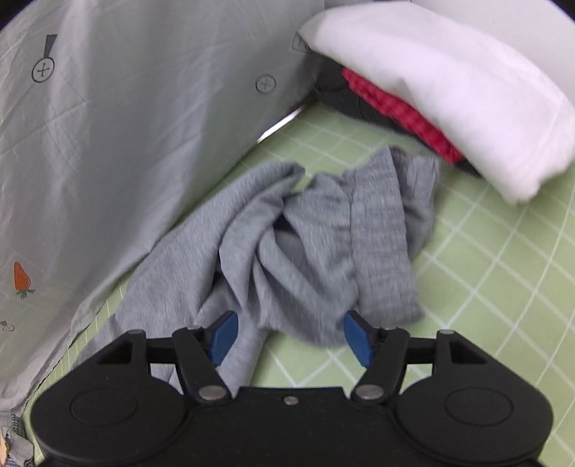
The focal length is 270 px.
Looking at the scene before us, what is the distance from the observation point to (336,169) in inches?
11.51

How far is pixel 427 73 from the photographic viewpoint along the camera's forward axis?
16.5cm

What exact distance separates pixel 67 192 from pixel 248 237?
235mm

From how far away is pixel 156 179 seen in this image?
28.8cm

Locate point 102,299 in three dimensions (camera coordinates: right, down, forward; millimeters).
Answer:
(-295, 78, 331)

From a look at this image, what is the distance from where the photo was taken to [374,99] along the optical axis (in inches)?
9.81

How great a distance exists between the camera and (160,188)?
297mm

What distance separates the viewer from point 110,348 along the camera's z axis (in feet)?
0.229

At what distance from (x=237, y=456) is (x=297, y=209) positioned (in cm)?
17.3

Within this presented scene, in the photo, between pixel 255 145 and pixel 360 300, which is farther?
pixel 255 145

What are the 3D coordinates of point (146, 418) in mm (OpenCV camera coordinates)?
(-31, 36, 42)

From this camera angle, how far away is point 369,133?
0.305 metres

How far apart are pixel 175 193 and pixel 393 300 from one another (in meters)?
0.276

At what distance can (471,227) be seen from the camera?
19.5 centimetres

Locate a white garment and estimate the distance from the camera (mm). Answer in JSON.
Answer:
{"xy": [449, 93], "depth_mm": 155}

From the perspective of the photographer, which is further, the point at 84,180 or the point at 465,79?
the point at 84,180

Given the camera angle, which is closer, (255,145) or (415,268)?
(415,268)

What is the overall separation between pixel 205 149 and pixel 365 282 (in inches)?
9.48
